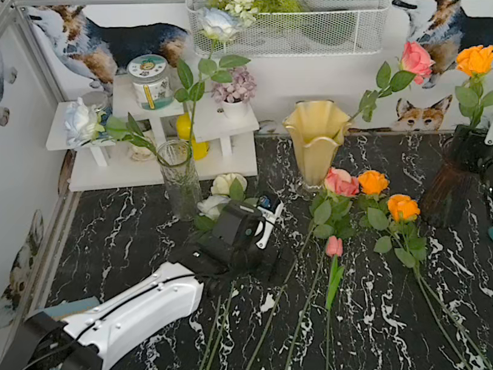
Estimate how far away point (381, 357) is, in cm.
86.2
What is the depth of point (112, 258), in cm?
100.5
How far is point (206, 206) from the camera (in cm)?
103.4
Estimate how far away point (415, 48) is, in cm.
85.0
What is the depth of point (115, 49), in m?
1.061
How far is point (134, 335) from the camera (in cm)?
51.0
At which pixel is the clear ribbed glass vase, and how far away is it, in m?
(181, 178), 0.969 m
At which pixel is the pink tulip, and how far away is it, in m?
(335, 245), 0.988 m
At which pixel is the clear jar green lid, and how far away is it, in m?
(153, 88), 0.931 m
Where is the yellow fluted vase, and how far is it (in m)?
(316, 130), 1.032 m
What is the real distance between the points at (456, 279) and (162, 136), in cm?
74.7
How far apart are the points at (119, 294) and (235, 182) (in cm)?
54.9
